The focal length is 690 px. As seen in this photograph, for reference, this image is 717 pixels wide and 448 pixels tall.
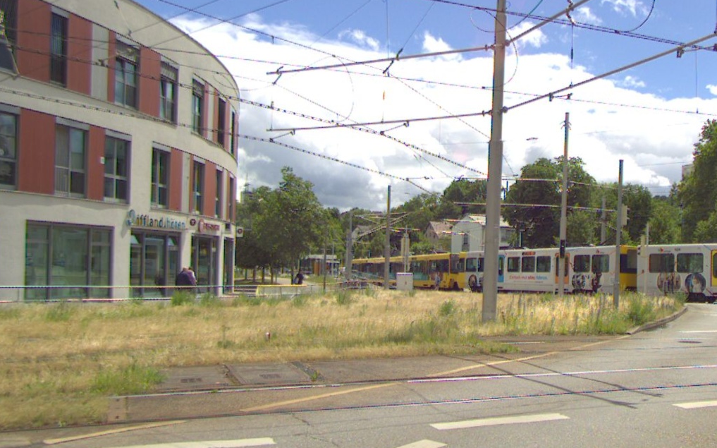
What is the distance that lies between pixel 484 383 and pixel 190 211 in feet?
97.1

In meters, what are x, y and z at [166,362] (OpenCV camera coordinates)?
(-2.74, 1.92, 10.19)

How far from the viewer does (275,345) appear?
1199 cm

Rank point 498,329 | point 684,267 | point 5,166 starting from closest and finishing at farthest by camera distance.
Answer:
point 498,329, point 5,166, point 684,267

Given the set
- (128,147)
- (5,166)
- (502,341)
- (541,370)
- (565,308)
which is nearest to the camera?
(541,370)

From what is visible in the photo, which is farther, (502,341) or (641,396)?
(502,341)

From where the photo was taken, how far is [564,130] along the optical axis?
41.0 meters

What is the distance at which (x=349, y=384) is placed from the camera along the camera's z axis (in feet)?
27.6

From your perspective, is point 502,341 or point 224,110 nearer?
point 502,341

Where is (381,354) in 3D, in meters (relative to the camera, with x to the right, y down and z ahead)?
(0.39, 1.98, 10.89)

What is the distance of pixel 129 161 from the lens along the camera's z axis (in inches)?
1253

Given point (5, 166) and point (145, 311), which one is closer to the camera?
point (145, 311)

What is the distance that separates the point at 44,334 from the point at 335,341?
5464 millimetres

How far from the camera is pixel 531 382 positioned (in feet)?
28.2

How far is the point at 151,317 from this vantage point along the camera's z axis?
16578mm

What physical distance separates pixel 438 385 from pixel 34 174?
75.6 feet

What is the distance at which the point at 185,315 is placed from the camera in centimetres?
1668

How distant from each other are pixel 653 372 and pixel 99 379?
7.30m

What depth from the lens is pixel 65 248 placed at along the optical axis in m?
59.4

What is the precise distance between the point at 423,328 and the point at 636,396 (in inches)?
261

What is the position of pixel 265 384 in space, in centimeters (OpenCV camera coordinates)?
(-112, 188, 850)

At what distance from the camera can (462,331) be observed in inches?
556

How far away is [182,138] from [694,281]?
29772 mm
